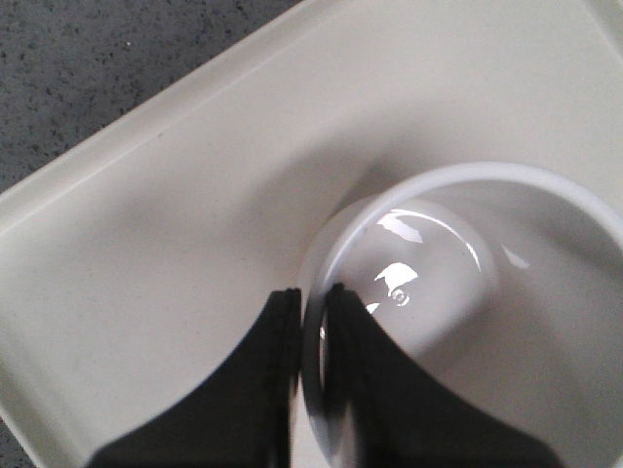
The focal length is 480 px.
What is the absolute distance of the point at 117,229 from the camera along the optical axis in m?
0.20

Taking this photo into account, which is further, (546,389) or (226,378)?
(546,389)

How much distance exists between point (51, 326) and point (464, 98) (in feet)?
0.65

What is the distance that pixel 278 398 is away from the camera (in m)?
0.07

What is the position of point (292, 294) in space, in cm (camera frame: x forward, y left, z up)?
(11.8, 0.5, -1.5)

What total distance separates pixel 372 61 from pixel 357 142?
0.04m

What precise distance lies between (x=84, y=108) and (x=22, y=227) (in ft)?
0.18

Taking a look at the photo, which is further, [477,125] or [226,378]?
[477,125]

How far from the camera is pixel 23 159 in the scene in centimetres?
19.4

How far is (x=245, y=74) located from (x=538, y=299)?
0.14 metres

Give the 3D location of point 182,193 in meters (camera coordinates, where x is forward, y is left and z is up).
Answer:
(0.198, 0.053, 0.017)

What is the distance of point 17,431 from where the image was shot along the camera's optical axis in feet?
0.59

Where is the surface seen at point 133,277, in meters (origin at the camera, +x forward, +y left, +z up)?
(0.196, 0.072, -0.017)

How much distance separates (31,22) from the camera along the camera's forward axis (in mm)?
196

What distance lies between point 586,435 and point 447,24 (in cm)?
16.7

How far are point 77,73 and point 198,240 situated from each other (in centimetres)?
8.5

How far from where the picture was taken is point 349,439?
8.3cm

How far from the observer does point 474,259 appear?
0.19 meters

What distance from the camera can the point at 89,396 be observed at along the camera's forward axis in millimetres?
194

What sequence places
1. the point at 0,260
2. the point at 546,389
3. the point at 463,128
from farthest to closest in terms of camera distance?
the point at 463,128 → the point at 0,260 → the point at 546,389

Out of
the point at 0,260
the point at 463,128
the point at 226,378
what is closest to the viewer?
the point at 226,378

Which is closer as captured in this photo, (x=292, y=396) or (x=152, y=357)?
(x=292, y=396)

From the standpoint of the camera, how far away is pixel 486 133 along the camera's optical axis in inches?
8.35
